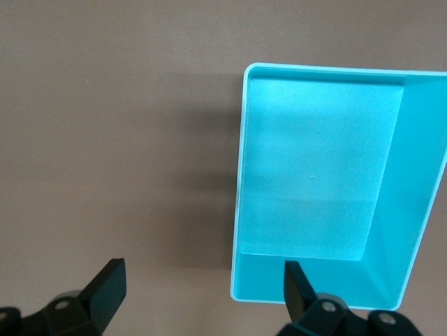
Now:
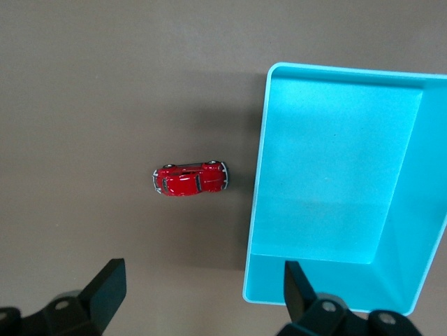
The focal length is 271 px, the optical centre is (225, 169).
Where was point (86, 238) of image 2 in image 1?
[79, 240]
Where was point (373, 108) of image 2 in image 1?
[355, 106]
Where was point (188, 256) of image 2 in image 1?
[180, 256]
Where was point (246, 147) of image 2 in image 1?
[231, 147]
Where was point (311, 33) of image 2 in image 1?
[290, 34]
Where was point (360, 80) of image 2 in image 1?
[340, 79]
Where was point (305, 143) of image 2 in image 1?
[290, 141]
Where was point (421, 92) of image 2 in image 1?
[402, 89]
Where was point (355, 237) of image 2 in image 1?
[344, 234]
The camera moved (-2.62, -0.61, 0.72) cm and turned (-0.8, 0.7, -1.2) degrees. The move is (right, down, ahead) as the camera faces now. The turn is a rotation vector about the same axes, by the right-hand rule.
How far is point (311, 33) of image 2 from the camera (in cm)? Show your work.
In image 1: (290, 34)
Lens distortion: small
Without the rotation = (290, 34) rotated by (0.8, -0.7, 1.2) degrees = (290, 31)
Shift in x = 290 - 311 = -21 px
Pixels from centre = 290 - 225 = 65 px
Depth = (focal length × move right - pixels from centre × move ahead) / shift = (271 × (-2.62) - 65 × 0.72) / (-21) = (-710.02 - 46.8) / (-21) = -756.82 / (-21) = 36.0 cm
